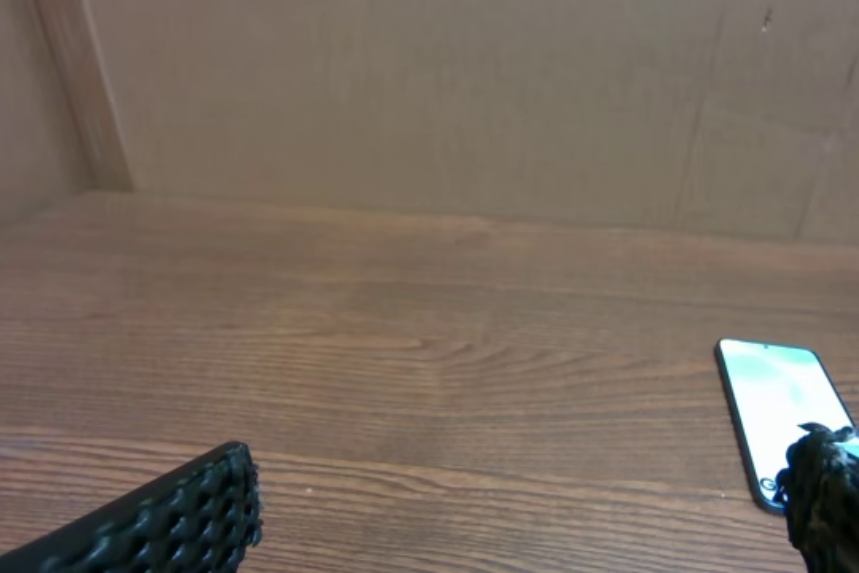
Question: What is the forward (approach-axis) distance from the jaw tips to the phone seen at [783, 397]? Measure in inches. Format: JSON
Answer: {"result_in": 8.5}

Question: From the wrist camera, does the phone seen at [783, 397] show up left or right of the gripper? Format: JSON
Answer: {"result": "right"}

